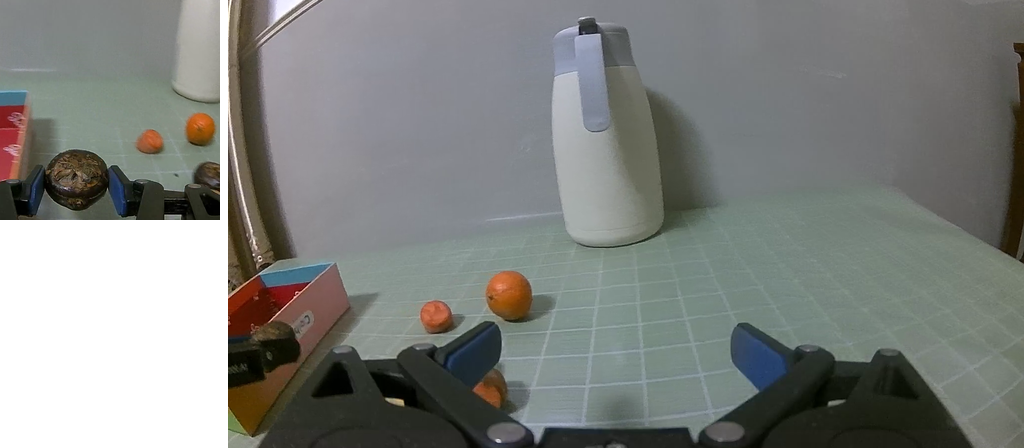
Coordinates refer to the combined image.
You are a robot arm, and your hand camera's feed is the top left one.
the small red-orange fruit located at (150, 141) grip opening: 0.035 m
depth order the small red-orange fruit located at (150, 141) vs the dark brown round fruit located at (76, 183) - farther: the small red-orange fruit
